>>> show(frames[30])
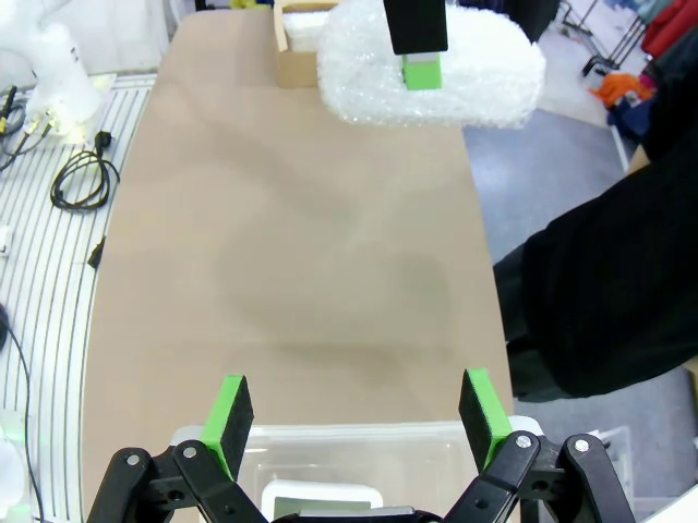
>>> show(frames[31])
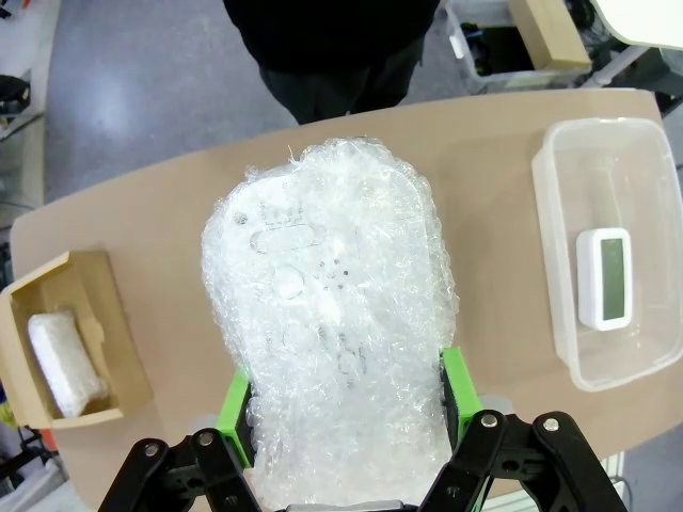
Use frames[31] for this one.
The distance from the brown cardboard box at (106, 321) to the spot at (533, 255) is 607 millimeters.
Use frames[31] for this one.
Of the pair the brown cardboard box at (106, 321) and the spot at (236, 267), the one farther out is the brown cardboard box at (106, 321).
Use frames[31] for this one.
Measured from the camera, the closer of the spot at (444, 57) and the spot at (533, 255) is the spot at (533, 255).
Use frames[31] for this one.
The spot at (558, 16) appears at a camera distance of 1100 millimeters.
